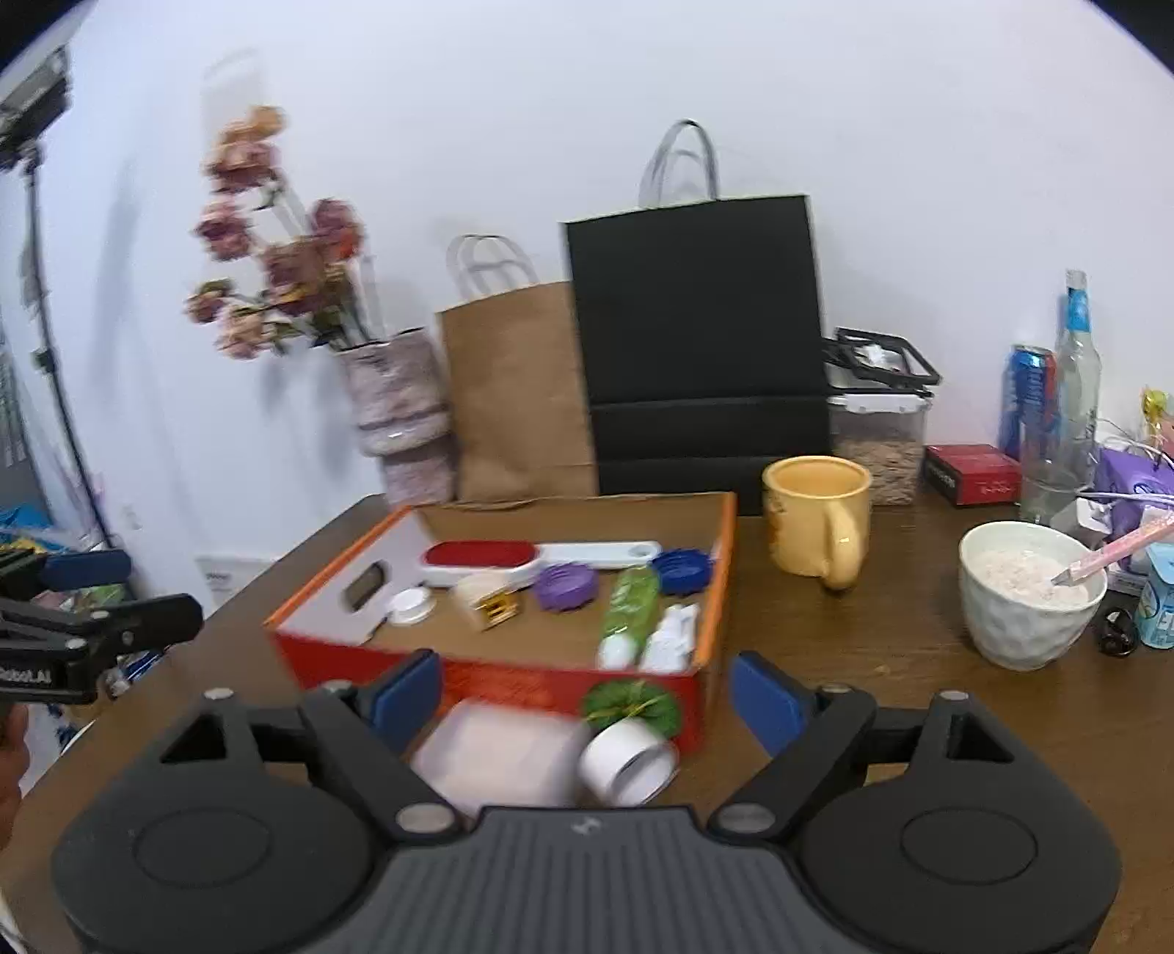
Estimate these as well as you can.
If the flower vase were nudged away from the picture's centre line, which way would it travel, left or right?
left
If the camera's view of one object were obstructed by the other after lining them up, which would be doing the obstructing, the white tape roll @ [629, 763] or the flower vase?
the white tape roll
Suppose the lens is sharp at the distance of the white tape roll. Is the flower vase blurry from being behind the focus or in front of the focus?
behind the focus
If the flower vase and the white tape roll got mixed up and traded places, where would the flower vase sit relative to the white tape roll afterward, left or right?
right
